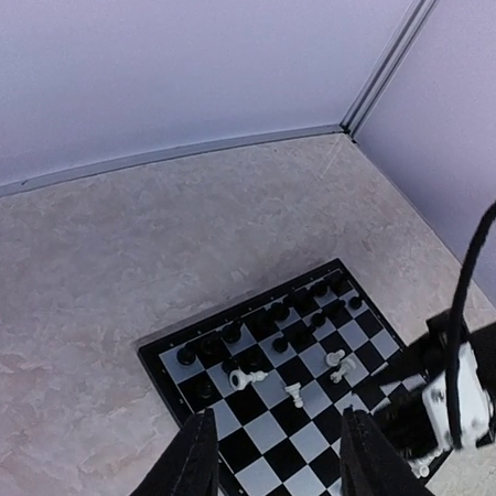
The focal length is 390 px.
**Which way must you shift to be aligned with the white pawn at <239, 380>: left or right?**
left

**Tell me how the hand must move, in its own frame, to be at the board at <278, 449>. Measure in inches.**
right 0.2 in, down 9.0 in, forward 5.5 in

**Question for the scene: gripper goes 3 in ahead in its facing direction — is the white pawn at <239, 380> still beyond it? Yes or no?**
yes

